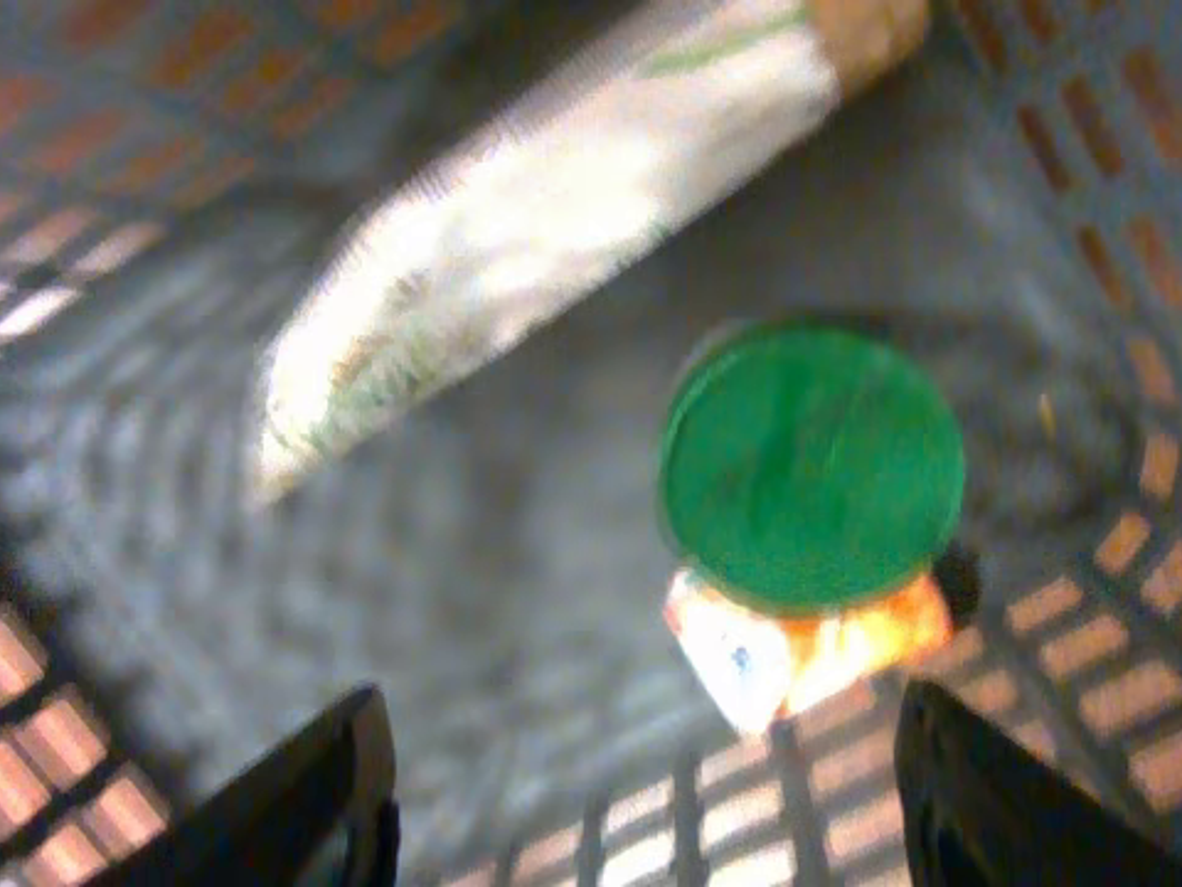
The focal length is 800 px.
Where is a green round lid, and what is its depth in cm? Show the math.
Location: (813, 457)
Opposite edges: (661, 469), (964, 469)
Apparent size = 964 - 661 = 303 px
Real size ≈ 6.3 cm
Depth = focal length × real size / apparent size = 800 × 6.3 / 303 = 16.6 cm
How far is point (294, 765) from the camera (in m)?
0.072
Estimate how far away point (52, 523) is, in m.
0.278
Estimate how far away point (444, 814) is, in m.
0.293
